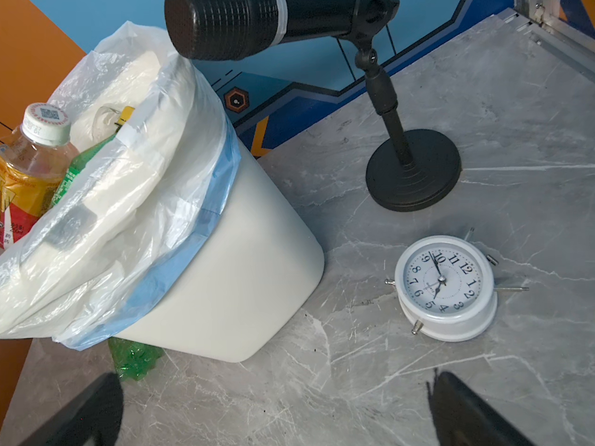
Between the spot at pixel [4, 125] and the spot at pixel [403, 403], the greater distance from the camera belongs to the spot at pixel [4, 125].
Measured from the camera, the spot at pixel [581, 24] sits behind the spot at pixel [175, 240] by 9.1 inches.
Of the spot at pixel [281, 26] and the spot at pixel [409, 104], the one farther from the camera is the spot at pixel [409, 104].
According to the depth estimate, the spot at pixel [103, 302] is 7.9 inches from the camera.
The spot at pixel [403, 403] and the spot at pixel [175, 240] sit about 10.0 inches from each other.
